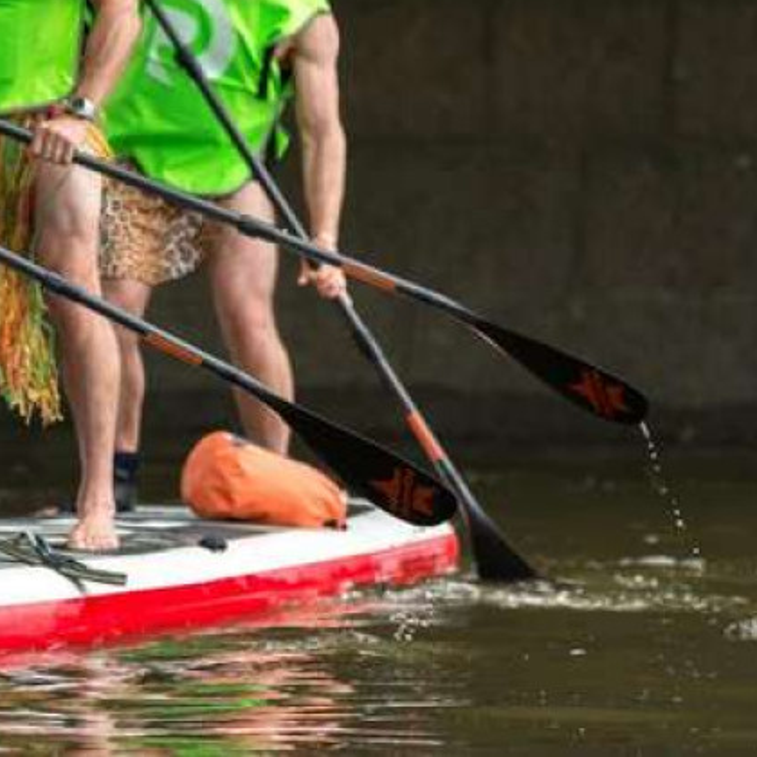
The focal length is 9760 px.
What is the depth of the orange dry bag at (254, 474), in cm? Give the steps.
Opposite edges: (180, 480), (348, 496)
Actual size ≈ 38.8 cm
Apparent size = √((348 - 180)² + (496 - 480)²) = 169 px
Distance from the camera = focal length × actual size / apparent size = 9760 × 38.8 / 169 = 2240.8 cm
